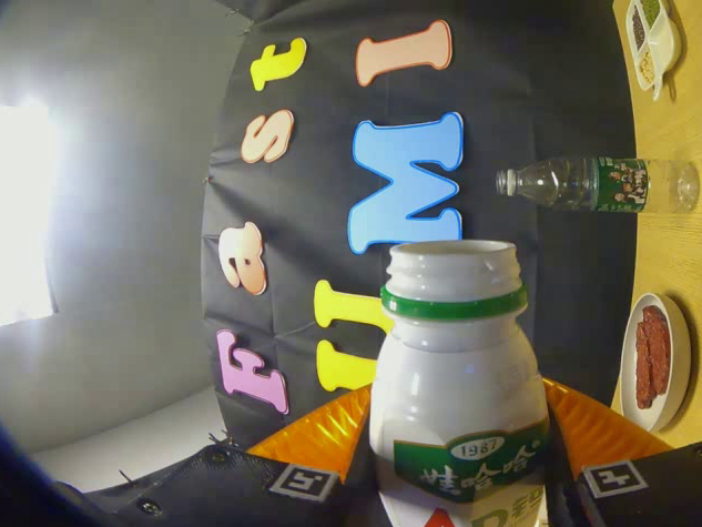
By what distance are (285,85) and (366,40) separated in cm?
30.2

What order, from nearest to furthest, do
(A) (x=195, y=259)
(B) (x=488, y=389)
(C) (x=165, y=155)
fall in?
1. (B) (x=488, y=389)
2. (C) (x=165, y=155)
3. (A) (x=195, y=259)

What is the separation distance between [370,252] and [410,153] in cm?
27.1

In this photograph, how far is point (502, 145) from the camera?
0.646m

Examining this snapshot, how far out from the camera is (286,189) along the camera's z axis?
38.85 inches

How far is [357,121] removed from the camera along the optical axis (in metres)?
0.847

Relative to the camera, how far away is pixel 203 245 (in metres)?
1.249

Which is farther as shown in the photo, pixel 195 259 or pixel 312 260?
pixel 195 259

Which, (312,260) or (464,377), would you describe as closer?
(464,377)

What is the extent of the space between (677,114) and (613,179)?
14.4 cm

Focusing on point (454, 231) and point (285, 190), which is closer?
point (454, 231)

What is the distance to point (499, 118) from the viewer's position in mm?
646

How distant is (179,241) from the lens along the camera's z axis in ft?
4.248

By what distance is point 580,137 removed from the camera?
553mm

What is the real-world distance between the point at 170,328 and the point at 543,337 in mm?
1337

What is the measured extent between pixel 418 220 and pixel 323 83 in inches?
21.61

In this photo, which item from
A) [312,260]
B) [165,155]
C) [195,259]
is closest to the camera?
[312,260]

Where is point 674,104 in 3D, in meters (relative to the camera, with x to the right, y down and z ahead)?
(0.333, -0.199, 0.237)

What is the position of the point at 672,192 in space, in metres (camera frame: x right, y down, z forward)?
(0.278, -0.070, 0.222)

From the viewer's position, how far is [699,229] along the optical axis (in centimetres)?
21.4

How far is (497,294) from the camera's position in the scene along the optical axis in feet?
0.288

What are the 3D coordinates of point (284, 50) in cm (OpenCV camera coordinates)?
(-28.4, -77.9, 100.7)

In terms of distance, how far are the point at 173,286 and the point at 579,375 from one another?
4.484 ft
